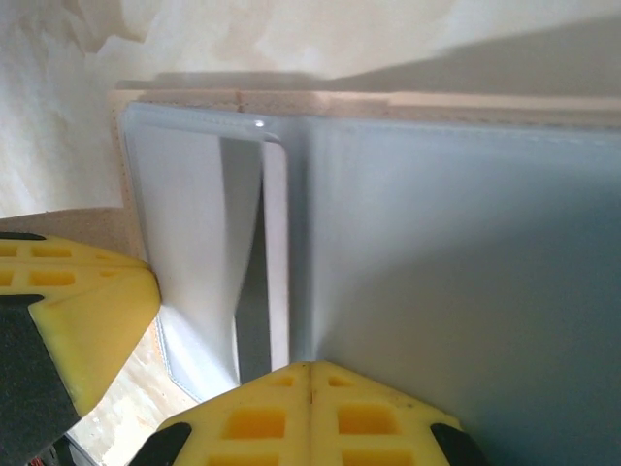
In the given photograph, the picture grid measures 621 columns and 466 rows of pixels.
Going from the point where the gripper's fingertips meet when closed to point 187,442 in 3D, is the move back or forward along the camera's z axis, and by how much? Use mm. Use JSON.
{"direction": "back", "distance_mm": 35}

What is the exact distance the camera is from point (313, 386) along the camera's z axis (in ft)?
0.25

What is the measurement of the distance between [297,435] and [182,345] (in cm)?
8.5

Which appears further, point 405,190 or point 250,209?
point 250,209

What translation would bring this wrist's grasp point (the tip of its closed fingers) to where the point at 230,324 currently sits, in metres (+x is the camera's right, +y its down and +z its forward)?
(-0.024, -0.010, 0.016)

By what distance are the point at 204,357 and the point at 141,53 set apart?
0.10m

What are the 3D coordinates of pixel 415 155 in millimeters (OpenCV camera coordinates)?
(18, -14, 64)

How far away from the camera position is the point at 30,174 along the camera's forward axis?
0.18m

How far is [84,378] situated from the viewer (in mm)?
96

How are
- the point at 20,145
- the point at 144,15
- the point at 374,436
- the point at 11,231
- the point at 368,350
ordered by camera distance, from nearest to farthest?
the point at 374,436 → the point at 368,350 → the point at 144,15 → the point at 11,231 → the point at 20,145

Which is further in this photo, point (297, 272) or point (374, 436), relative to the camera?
point (297, 272)

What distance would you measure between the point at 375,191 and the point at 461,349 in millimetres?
32

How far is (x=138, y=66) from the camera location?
11.2cm

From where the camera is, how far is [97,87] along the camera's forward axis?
128mm

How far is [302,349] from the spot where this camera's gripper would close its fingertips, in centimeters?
0.8

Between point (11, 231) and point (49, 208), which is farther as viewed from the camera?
point (49, 208)

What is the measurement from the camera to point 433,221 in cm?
6.5

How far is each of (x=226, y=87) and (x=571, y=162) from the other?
0.250ft

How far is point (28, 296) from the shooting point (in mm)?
88

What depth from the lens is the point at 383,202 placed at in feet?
0.23

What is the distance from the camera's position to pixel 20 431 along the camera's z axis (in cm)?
9.0

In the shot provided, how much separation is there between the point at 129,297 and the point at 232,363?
0.04m

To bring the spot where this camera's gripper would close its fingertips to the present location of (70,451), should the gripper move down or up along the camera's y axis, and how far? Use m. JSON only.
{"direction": "down", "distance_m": 0.143}

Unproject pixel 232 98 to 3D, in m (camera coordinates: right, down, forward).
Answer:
(-0.019, -0.034, 0.095)

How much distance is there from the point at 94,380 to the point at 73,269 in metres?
0.03

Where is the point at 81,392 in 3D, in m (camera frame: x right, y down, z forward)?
(-0.058, 0.040, 0.096)

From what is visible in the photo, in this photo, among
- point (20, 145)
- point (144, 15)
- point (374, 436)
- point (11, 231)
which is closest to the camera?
point (374, 436)
